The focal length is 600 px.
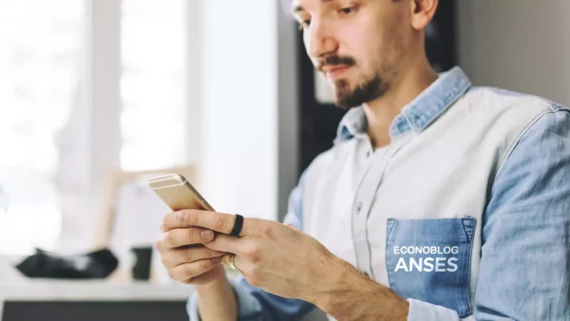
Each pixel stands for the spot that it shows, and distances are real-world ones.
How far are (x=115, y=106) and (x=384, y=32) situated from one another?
837mm

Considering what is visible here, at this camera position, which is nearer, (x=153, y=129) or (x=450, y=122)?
(x=450, y=122)

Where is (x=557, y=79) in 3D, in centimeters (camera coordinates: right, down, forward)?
(36, -11, 79)

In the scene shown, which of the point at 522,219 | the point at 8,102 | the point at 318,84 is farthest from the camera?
the point at 8,102

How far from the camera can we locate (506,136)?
76 cm

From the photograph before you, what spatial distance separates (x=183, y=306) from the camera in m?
1.18

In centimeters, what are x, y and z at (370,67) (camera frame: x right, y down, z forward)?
(12, -13, 84)

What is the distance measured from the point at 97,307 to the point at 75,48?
636 mm

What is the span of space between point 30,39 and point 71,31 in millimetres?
103

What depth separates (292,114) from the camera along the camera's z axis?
1.09 m

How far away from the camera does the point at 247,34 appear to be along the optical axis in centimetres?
127

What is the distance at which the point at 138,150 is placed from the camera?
1.45 m

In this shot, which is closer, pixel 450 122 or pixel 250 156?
pixel 450 122

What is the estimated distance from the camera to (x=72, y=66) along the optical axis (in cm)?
143

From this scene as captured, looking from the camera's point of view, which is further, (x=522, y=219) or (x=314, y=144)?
(x=314, y=144)

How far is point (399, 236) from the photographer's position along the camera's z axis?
2.64 ft

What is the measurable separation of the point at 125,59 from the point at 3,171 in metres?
0.40

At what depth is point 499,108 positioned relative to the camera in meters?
0.80

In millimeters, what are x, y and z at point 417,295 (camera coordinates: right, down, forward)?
(173, 177, 781)

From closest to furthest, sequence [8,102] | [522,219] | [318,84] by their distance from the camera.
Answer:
[522,219] < [318,84] < [8,102]

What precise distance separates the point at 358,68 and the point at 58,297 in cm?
74

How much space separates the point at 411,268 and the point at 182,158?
82 cm

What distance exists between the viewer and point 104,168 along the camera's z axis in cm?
142
